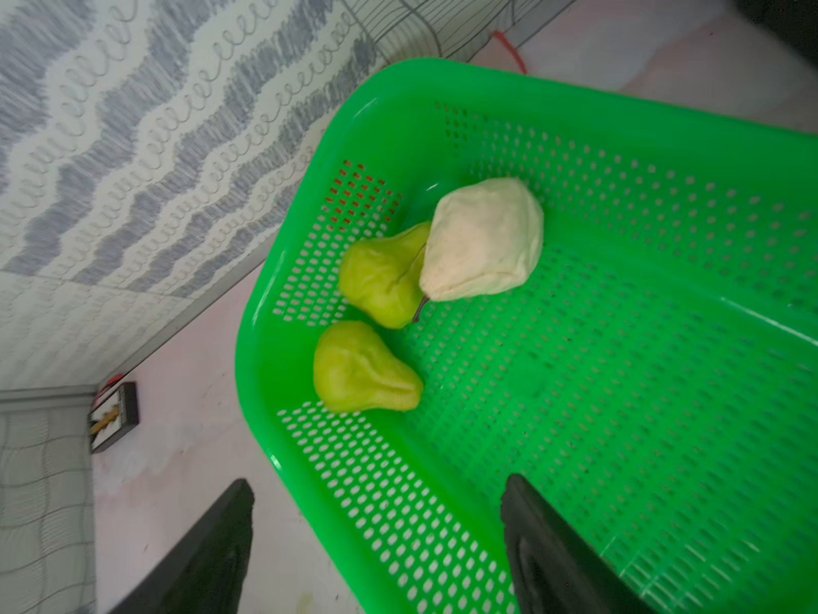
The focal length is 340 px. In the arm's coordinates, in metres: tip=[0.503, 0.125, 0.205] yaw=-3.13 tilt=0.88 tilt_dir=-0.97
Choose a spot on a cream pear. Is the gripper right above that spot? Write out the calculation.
Cream pear: pixel (481, 239)
Going straight down, the gripper lands at: (519, 430)
Offset right in the picture: about 0.004 m
Offset up in the picture: about 0.107 m
Picture right, in the arm's axes = (cos(yaw), sin(yaw)) = (cos(-3.13), sin(-3.13)) = (-1.000, -0.012)
Picture up, in the arm's axes = (-sin(yaw), cos(yaw)) = (0.012, -1.000)
Move = offset right * picture right + offset up * picture up = 0.004 * (-1.000, -0.012) + 0.107 * (0.012, -1.000) = (-0.003, -0.107) m
Target = tip + move = (0.503, 0.125) + (-0.003, -0.107) = (0.500, 0.018) m
Distance to move = sqrt((-0.003)^2 + (-0.107)^2) = 0.107 m
Lined up (within 0.02 m)? 0.107 >= 0.02, so no
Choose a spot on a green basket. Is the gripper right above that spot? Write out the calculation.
Green basket: pixel (683, 425)
Going straight down, the gripper lands at: (519, 430)
Offset right in the picture: about 0.089 m
Offset up in the picture: about 0.008 m
Picture right, in the arm's axes = (cos(yaw), sin(yaw)) = (cos(-3.13), sin(-3.13)) = (-1.000, -0.012)
Picture up, in the arm's axes = (-sin(yaw), cos(yaw)) = (0.012, -1.000)
Move = offset right * picture right + offset up * picture up = 0.089 * (-1.000, -0.012) + 0.008 * (0.012, -1.000) = (-0.089, -0.009) m
Target = tip + move = (0.503, 0.125) + (-0.089, -0.009) = (0.414, 0.116) m
Distance to move = sqrt((-0.089)^2 + (-0.009)^2) = 0.089 m
Lined up (within 0.02 m)? 0.089 >= 0.02, so no
